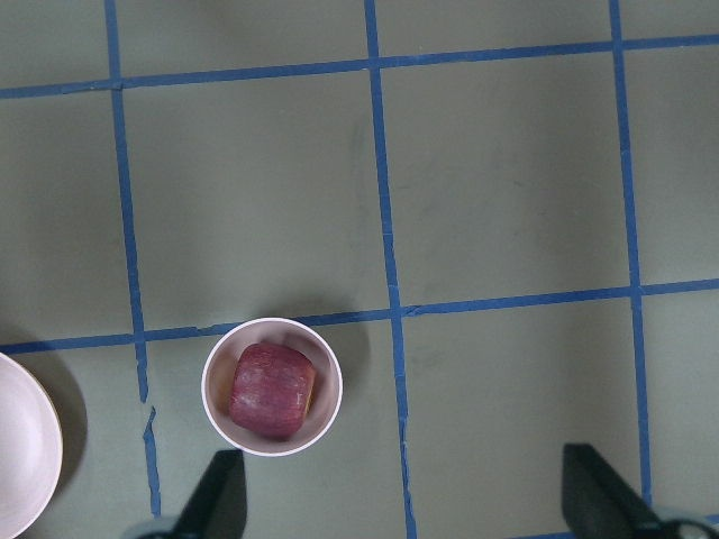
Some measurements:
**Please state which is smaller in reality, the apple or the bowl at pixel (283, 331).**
the apple

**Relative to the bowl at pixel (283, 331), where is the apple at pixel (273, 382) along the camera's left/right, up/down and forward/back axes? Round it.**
left: 0 cm / down: 4 cm / back: 3 cm

